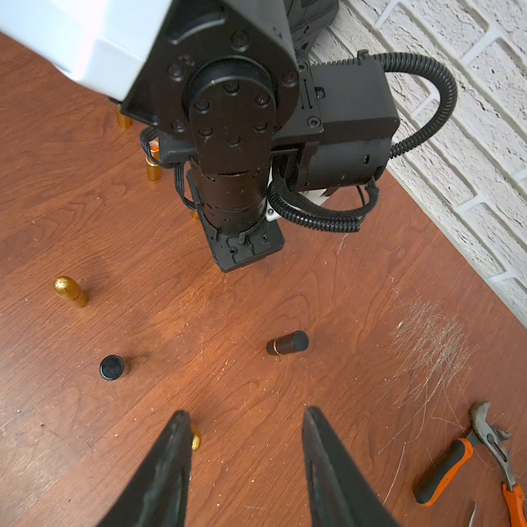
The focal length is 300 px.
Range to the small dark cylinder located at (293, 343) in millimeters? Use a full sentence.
Relative to the camera, the small dark cylinder located at (293, 343) sits at a depth of 306 millimetres.
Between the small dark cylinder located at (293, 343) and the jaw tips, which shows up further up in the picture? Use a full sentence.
In the picture, the small dark cylinder located at (293, 343) appears further up.
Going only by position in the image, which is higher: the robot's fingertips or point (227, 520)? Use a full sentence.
In the image, the robot's fingertips appear higher than point (227, 520).
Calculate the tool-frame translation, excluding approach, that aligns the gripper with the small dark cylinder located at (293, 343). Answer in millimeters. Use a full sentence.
In gripper coordinates, pointing the fingers straight at the small dark cylinder located at (293, 343) calls for a shift of 40 millimetres right and 121 millimetres down.
